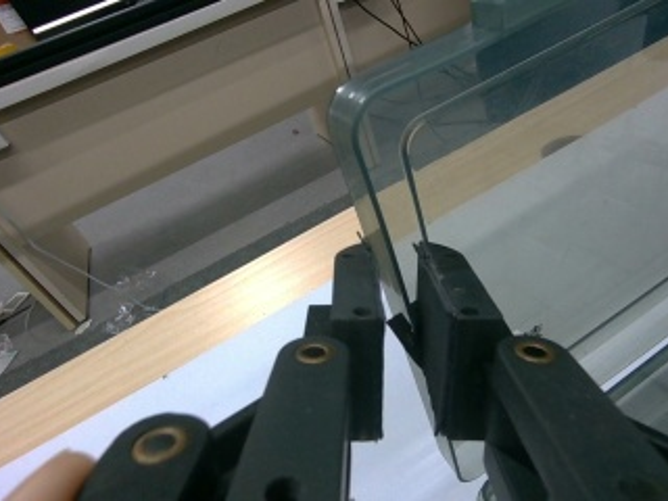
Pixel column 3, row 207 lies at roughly 4.4 ft from the camera.
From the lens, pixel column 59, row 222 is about 4.7 ft away.
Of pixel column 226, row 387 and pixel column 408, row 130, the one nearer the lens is pixel column 408, row 130.
